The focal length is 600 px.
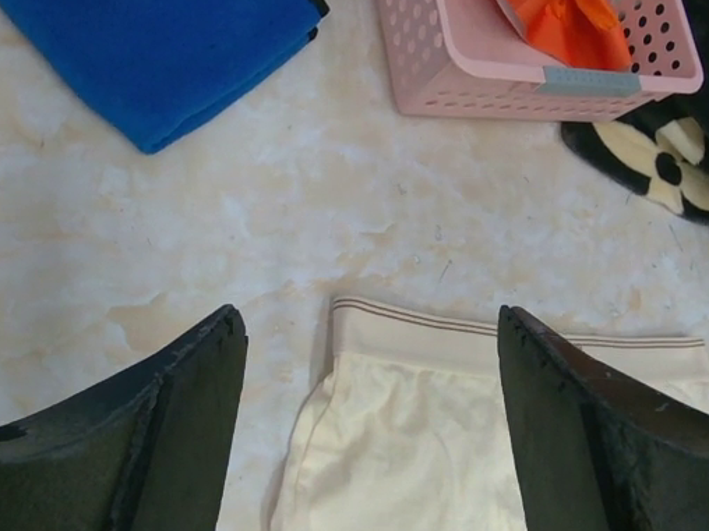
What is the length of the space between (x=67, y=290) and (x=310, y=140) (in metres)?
0.16

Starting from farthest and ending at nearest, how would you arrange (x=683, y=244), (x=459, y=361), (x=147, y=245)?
(x=683, y=244), (x=459, y=361), (x=147, y=245)

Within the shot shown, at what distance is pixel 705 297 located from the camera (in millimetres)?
486

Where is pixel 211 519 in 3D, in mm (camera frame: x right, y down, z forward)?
(-28, 50, 122)

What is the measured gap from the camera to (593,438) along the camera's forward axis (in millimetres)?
83

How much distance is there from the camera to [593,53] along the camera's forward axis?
453 millimetres

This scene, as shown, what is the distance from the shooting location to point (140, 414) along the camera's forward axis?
0.09 metres

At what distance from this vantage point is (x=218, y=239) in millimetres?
341

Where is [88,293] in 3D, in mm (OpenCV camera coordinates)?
(-135, 14, 310)

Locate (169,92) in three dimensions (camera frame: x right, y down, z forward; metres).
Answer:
(-0.101, -0.094, 0.327)

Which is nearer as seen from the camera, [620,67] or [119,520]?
[119,520]

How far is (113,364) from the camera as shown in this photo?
0.31 meters

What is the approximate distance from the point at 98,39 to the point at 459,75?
199mm

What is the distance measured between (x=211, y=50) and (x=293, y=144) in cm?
7.2

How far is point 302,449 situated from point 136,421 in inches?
10.27

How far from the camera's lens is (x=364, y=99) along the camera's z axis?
15.68 inches

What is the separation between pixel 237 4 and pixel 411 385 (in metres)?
0.25

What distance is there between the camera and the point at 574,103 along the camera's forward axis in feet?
1.37

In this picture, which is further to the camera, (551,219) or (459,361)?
(551,219)

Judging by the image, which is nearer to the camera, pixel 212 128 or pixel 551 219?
pixel 212 128

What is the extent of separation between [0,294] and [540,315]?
0.33 meters

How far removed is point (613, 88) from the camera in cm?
36.5

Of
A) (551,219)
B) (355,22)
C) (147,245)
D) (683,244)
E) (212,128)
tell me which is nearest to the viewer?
(147,245)
